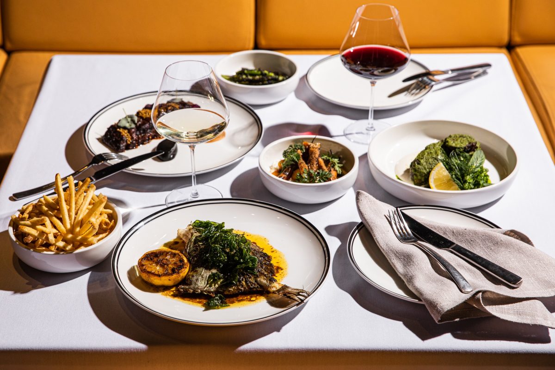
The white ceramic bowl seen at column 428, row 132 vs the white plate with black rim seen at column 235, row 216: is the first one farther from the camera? yep
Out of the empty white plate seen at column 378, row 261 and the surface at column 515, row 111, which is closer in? the empty white plate seen at column 378, row 261
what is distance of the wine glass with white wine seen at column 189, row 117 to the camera approximately 43.4 inches
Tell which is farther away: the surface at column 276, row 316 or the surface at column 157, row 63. the surface at column 157, row 63
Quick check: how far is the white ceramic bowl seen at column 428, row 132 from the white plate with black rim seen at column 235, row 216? approximately 14.9 inches
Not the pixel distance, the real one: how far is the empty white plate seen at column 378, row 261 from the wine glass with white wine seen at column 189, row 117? approximately 12.8 inches
